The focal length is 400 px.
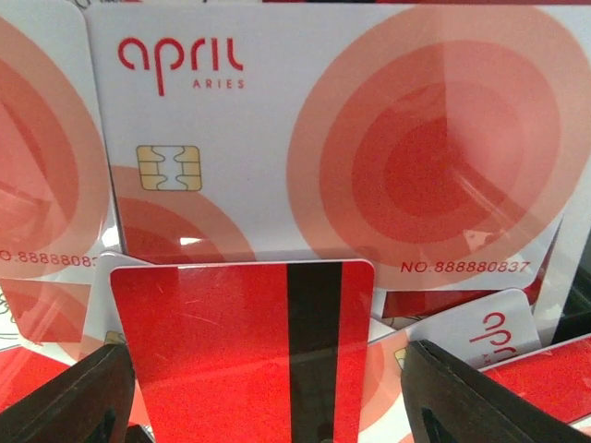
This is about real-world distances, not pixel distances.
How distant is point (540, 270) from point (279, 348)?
57 mm

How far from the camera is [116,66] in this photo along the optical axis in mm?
64

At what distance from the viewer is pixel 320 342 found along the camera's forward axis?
89 mm

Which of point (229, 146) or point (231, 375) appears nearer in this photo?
point (229, 146)

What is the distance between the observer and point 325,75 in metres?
0.066

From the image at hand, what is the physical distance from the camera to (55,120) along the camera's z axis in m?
0.067

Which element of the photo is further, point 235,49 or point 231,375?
point 231,375

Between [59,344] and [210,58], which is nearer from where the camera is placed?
[210,58]

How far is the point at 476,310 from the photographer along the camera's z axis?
88mm

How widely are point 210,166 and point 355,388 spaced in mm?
64

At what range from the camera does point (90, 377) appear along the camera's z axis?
7.2cm

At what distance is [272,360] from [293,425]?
24 millimetres

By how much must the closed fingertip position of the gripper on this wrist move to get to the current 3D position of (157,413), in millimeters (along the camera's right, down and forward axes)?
(-29, 14, 3)

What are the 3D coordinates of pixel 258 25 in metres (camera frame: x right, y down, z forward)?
(-0.006, -0.031, 0.062)

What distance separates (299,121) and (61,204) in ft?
0.161

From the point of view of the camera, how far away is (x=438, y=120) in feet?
0.229

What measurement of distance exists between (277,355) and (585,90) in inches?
3.02

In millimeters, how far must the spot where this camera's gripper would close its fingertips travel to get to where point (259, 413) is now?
15

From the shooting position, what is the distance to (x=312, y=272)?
3.15 inches

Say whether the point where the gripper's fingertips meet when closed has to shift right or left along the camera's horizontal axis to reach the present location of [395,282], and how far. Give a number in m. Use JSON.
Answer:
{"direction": "right", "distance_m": 0.026}

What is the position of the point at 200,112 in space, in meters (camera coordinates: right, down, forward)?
(-0.016, -0.019, 0.068)

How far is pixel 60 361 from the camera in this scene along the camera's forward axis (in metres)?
0.094

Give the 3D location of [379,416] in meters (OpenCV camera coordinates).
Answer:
(0.022, 0.051, 0.105)

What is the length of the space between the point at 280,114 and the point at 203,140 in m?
0.014
